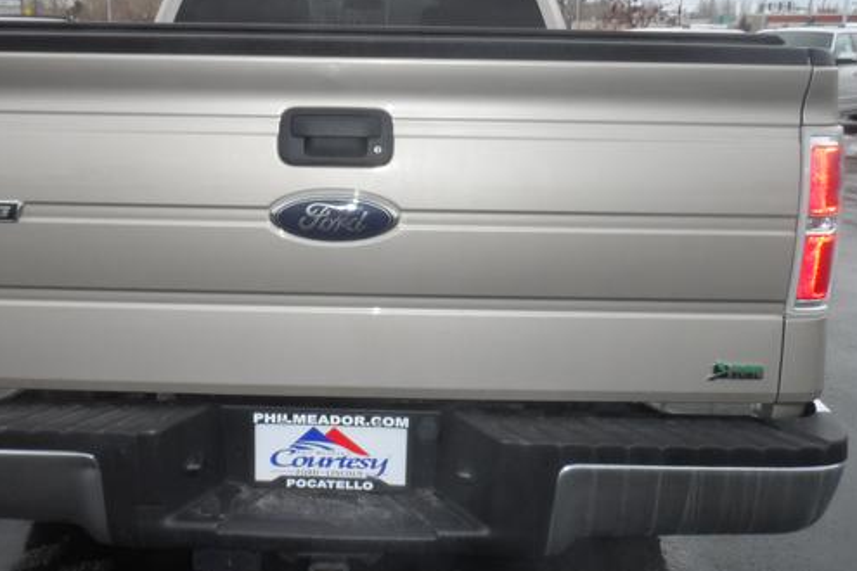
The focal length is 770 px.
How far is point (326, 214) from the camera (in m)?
1.465
